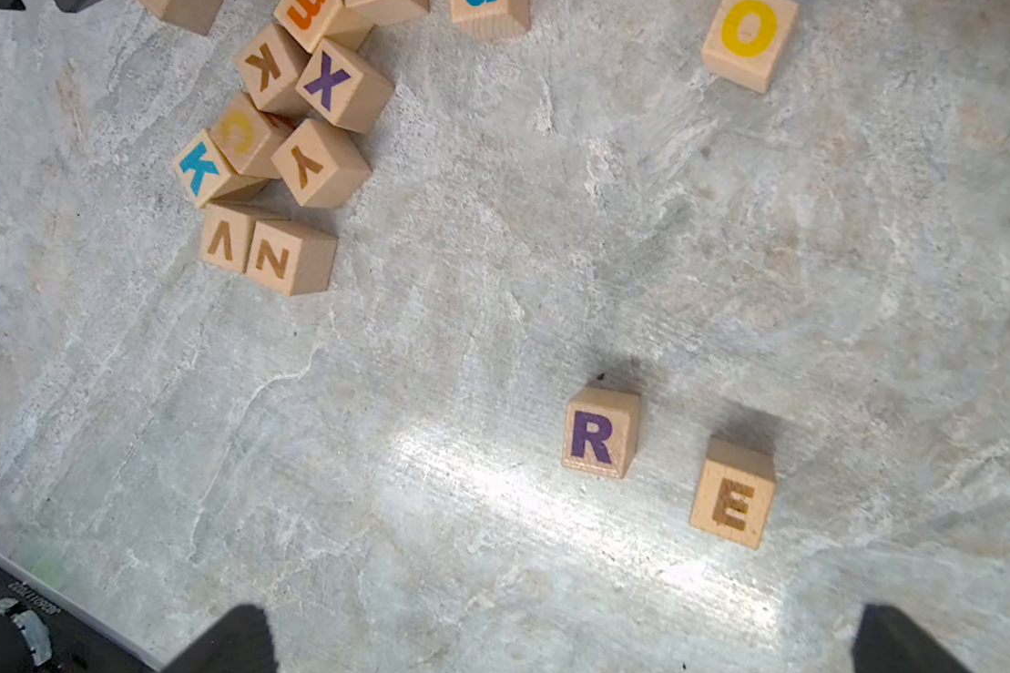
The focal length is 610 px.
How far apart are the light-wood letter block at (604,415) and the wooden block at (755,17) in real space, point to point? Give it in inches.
6.6 inches
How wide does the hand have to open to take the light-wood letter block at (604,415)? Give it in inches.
1.3 inches
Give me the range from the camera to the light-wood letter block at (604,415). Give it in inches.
10.7 inches
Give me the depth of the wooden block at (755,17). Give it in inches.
9.6 inches
